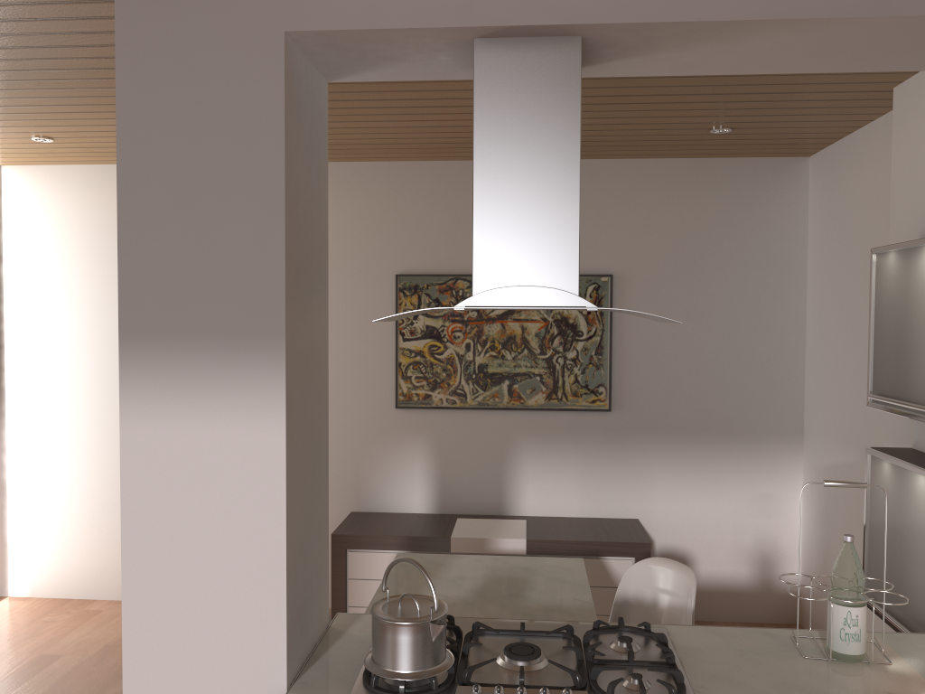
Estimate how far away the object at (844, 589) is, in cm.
206.9
